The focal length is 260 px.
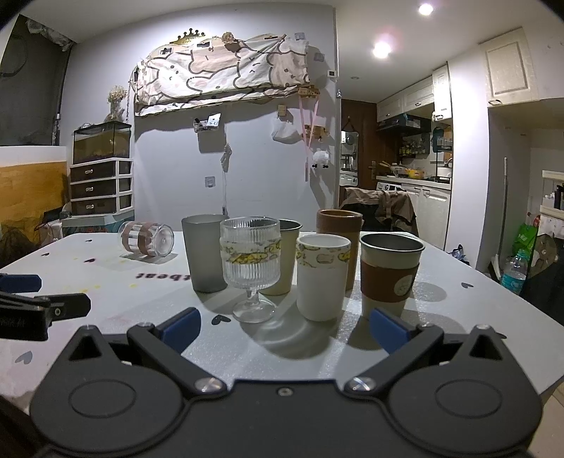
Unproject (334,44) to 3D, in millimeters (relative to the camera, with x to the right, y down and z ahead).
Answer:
(267, -1139, 1157)

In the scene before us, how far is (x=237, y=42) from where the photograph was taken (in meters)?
1.11

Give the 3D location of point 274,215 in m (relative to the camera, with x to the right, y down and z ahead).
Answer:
(-0.074, -0.156, 1.408)

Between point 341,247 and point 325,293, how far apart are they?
0.06m

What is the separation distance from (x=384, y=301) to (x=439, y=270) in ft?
0.94

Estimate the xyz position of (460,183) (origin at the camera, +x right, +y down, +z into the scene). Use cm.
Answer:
(132.5, -47.5, 166.4)

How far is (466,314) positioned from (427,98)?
8.354 feet

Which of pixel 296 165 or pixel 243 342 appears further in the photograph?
pixel 296 165

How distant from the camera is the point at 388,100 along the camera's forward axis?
282.1 cm

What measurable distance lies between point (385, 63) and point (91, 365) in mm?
2655

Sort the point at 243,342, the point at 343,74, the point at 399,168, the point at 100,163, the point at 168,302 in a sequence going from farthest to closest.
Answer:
the point at 399,168, the point at 343,74, the point at 100,163, the point at 168,302, the point at 243,342

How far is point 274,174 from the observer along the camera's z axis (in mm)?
1350

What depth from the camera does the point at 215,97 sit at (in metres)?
1.18

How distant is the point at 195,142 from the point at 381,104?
2871 millimetres

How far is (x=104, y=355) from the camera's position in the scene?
0.06m

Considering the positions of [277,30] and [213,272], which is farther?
[277,30]

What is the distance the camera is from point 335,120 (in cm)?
129.3

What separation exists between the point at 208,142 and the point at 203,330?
1219mm

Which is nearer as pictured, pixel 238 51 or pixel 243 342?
pixel 243 342

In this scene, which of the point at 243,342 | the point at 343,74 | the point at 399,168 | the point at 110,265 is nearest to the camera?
the point at 243,342

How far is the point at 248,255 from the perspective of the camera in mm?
291

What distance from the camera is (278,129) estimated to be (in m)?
1.28

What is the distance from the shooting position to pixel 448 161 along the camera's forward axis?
204.4 cm
